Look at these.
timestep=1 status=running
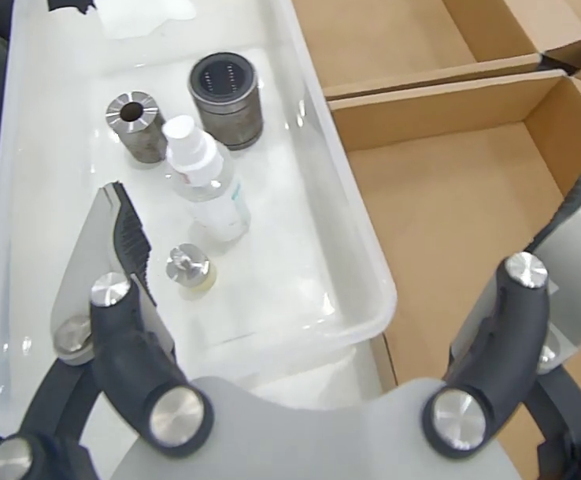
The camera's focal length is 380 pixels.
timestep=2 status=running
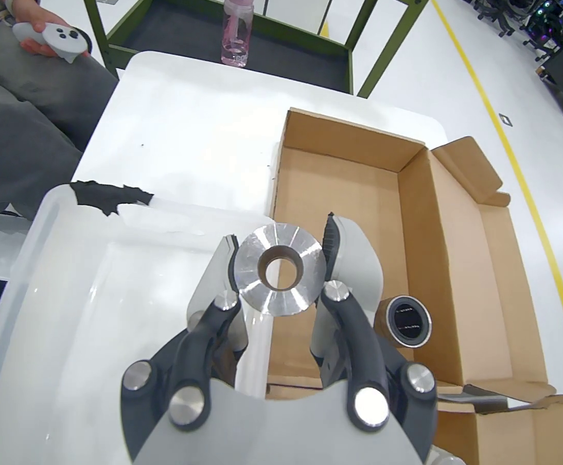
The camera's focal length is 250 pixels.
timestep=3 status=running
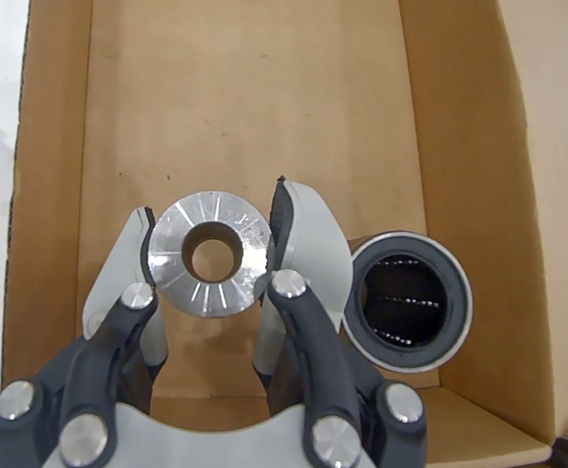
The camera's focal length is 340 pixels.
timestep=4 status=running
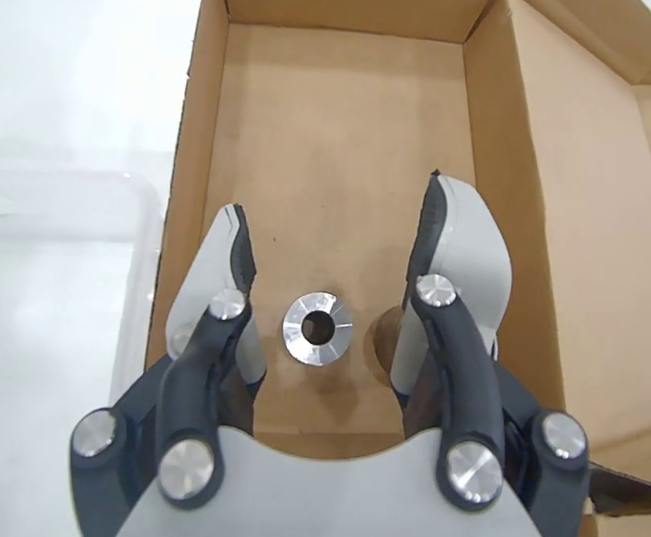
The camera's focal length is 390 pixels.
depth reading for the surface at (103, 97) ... 283 millimetres.
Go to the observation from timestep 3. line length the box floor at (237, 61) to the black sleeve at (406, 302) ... 164 millimetres.
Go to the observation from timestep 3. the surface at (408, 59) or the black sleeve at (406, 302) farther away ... The surface at (408, 59).
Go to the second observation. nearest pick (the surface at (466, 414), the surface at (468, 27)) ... The surface at (466, 414).
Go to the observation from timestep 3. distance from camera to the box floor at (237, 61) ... 200 millimetres.
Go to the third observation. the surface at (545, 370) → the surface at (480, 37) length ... 153 millimetres.
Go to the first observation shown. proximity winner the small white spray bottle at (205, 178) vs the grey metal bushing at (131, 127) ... The small white spray bottle.
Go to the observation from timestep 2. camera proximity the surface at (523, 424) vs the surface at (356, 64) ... The surface at (523, 424).
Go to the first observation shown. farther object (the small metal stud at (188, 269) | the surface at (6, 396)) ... The small metal stud at (188, 269).
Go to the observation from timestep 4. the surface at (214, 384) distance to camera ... 79 millimetres.
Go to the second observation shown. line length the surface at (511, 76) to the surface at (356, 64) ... 1958 millimetres.
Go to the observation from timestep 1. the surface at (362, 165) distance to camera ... 320 millimetres.
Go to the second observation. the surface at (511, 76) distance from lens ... 2236 millimetres.
